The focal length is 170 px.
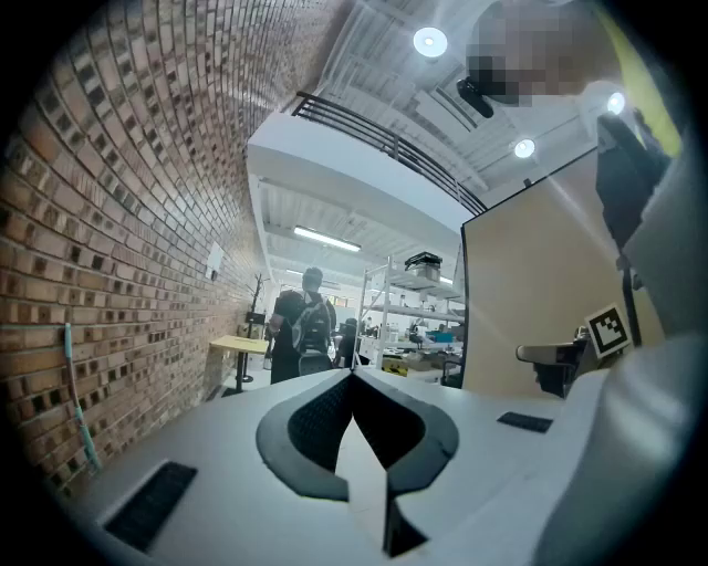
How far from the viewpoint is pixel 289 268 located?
4.27m

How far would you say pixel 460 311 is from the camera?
3.03m

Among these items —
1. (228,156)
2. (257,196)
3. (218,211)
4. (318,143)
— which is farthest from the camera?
(257,196)

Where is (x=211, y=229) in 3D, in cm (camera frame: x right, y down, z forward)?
(-111.0, -41.6, 103.3)

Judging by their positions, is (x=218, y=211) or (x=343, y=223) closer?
(x=218, y=211)

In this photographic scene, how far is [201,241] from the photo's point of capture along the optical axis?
936 mm

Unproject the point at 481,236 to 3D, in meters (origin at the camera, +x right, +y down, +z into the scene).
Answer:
(0.614, -0.227, 0.680)

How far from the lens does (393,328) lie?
1.98 m

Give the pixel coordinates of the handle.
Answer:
(79, 409)

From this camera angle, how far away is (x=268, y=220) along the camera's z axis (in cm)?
296.1

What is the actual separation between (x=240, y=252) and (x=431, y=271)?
100.89 inches

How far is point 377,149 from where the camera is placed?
1889mm

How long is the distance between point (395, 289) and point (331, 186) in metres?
1.69

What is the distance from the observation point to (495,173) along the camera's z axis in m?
3.02

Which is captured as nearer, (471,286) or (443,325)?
(471,286)

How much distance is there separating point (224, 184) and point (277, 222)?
2166 mm

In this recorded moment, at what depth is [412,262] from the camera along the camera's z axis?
2.35 metres

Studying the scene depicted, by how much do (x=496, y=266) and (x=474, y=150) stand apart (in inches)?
161.38
